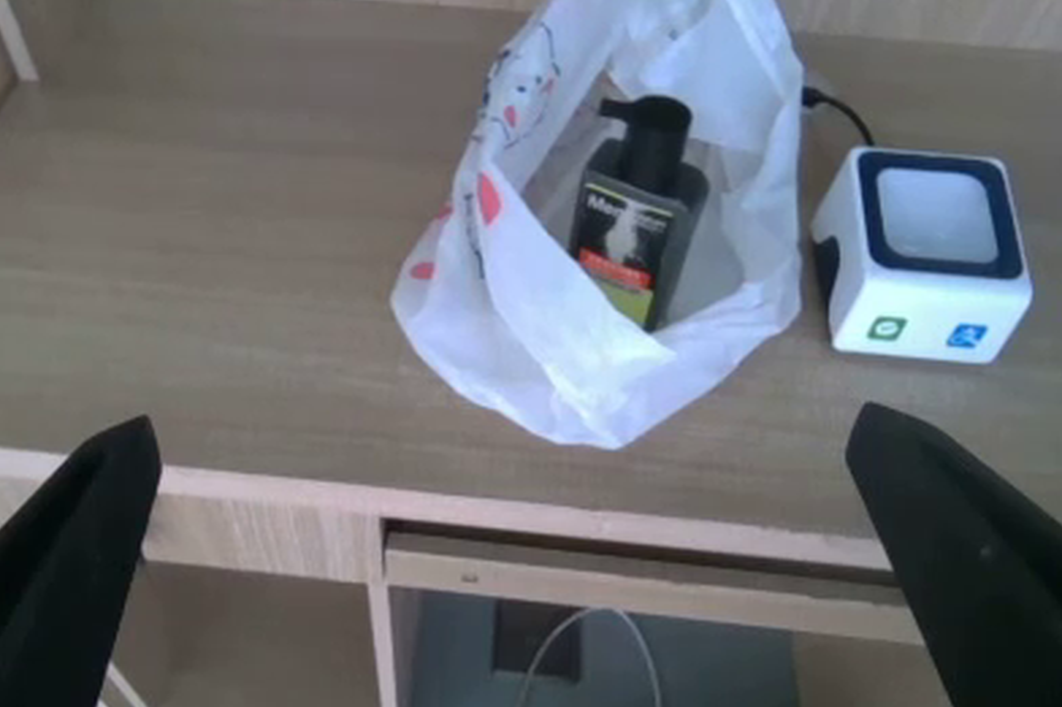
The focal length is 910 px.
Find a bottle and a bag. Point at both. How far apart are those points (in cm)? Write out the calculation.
Bottle: pixel (643, 188), depth ≈ 44.4 cm
Bag: pixel (516, 329), depth ≈ 44.9 cm
Difference in the image plane ≈ 9.3 cm
Depth difference = 44.9 - 44.4 = 0.5 cm
Total distance = √(difference in the image plane² + depth difference²) = √(9.3² + 0.5²) = 9.3 cm
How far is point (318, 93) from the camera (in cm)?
64.8
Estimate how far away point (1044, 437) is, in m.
0.48
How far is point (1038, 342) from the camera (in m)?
0.52
